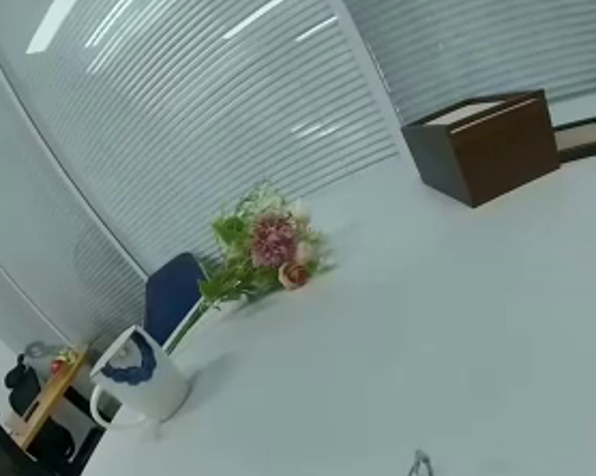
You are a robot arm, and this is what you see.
### How do the brown box near (485, 144) and point (316, 380) compare, which is closer to the camera?
Options: point (316, 380) | the brown box near (485, 144)
point (316, 380)

### Is it the case that point (552, 88) lies farther from the camera than point (183, 157)?
Options: Yes | No
No

### So how far away from us is point (462, 279) in this picture?
Options: 11.7 cm | 23.5 cm
23.5 cm

### the depth at point (421, 294)?
Options: 47.0 cm | 165.7 cm | 25.0 cm | 88.2 cm
25.0 cm

### Estimate depth: point (346, 93).
Options: 46.5 cm | 81.0 cm
81.0 cm

### need distance point (421, 294) to the brown box near (485, 144)
Options: 19.1 cm | 5.1 cm | 37.3 cm | 9.8 cm
19.1 cm

